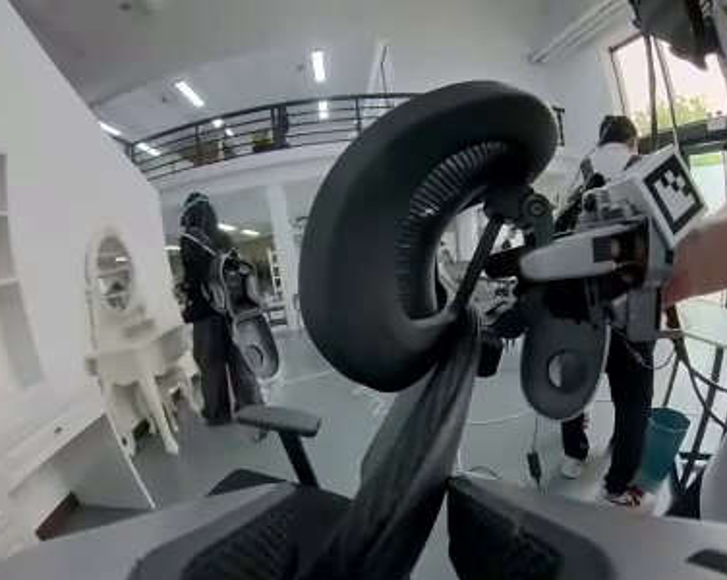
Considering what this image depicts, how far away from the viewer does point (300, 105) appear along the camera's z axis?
4.610 metres

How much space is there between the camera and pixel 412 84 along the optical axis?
490.3 cm

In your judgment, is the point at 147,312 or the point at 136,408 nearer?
the point at 136,408

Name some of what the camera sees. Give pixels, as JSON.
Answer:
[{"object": "teal bin", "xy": [666, 441]}]

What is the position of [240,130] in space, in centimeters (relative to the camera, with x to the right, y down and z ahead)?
(-205.2, -273.9, 457.9)

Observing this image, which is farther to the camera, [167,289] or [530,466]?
[167,289]

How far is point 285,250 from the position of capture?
4509 mm

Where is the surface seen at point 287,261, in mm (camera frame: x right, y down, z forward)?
(-1188, -451, 4526)

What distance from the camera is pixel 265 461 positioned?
144.8 centimetres

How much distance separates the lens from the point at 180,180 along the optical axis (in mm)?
4218

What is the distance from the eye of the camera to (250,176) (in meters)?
4.329

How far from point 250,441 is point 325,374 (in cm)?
108.4

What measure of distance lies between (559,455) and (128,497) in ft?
7.371

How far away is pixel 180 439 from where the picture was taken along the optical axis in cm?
169.3

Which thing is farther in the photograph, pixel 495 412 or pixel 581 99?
pixel 581 99

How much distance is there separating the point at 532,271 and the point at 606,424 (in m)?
1.854

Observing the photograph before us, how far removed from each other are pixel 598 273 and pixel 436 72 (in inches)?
248.90

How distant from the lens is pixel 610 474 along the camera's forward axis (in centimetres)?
84.3
